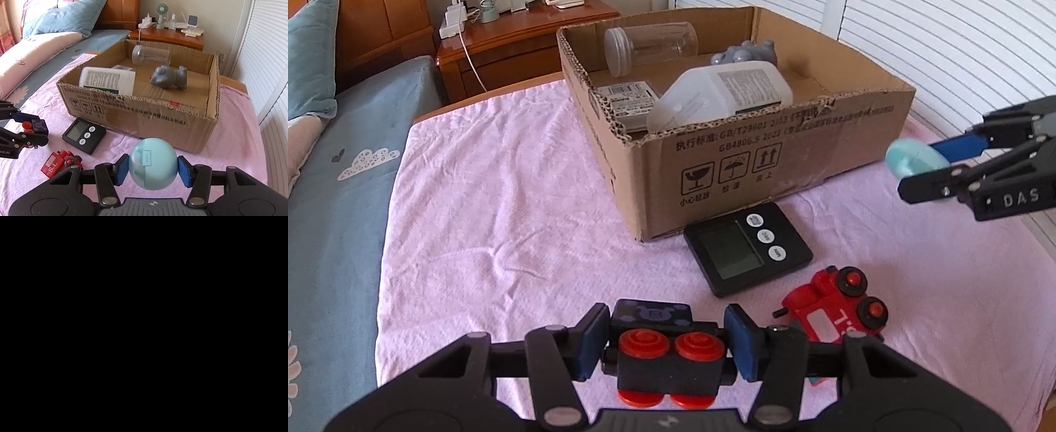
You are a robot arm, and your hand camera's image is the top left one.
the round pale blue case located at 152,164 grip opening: 4.1 cm
